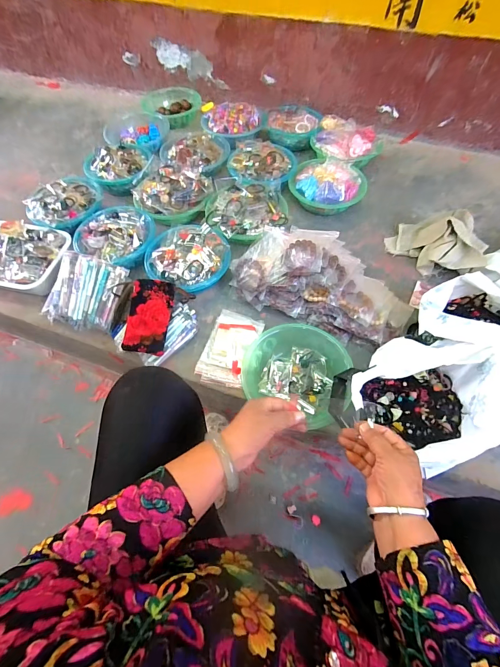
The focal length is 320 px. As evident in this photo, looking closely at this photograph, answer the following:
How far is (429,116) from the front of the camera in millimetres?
1189

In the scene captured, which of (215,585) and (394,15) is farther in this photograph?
(394,15)

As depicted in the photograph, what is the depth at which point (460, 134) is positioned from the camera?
47.23 inches

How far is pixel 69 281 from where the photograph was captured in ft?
2.482

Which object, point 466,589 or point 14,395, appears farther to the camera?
point 14,395

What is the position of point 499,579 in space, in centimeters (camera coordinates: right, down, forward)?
(29.4, 29.0, 37.4)

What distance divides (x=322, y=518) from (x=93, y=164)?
1.256 m

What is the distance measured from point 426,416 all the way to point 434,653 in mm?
435

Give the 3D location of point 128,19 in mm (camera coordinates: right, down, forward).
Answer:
(-482, -1248, 1262)

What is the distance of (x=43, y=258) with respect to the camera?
0.859m

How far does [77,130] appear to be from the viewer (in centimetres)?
133.0

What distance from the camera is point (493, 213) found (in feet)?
3.252

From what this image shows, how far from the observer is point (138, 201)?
0.957 meters

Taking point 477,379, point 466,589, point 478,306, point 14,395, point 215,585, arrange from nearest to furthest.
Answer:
point 215,585 → point 466,589 → point 477,379 → point 478,306 → point 14,395

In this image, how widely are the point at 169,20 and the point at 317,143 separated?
78.4 cm

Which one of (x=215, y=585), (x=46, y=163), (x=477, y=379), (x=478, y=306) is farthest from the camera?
(x=46, y=163)

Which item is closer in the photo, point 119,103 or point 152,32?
point 152,32

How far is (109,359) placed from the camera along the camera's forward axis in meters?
0.834

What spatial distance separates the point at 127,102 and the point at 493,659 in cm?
189.4

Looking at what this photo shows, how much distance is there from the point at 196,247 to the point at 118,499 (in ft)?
2.094

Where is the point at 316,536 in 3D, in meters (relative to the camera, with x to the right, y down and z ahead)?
(0.158, 0.481, 0.753)

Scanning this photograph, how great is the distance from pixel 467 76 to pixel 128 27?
4.268ft

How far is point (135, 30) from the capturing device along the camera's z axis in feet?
4.230
